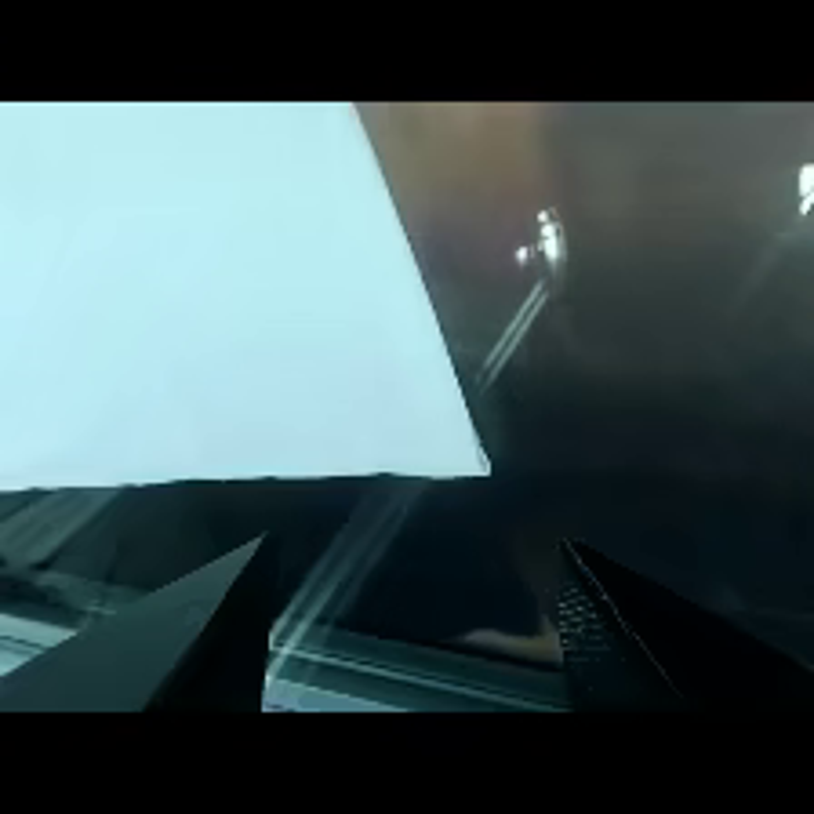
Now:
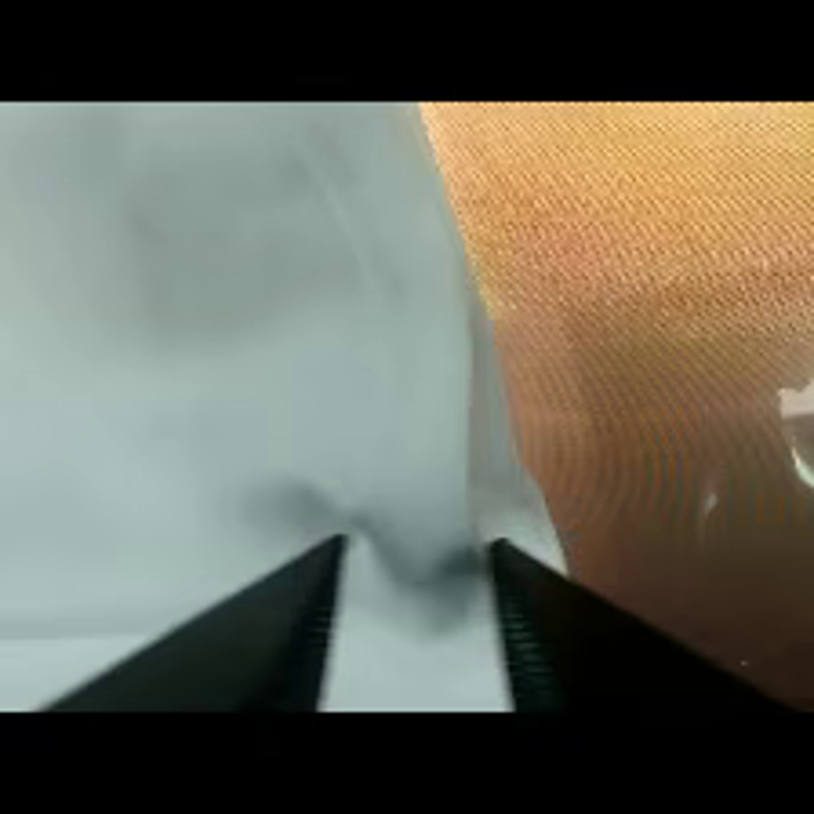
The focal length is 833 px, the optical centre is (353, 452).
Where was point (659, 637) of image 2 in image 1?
on the gripper
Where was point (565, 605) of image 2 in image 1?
on the gripper
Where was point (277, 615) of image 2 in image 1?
on the gripper
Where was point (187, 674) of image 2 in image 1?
on the gripper
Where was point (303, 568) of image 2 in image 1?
on the gripper
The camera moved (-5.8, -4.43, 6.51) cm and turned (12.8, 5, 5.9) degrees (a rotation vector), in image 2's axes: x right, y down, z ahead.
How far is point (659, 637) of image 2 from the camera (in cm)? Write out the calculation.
Same point in image 1: it moves with the camera, so can't triangulate
Estimated depth ~ 12.5 cm
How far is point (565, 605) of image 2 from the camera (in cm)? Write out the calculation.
Same point in image 1: it moves with the camera, so can't triangulate
Estimated depth ~ 13.7 cm
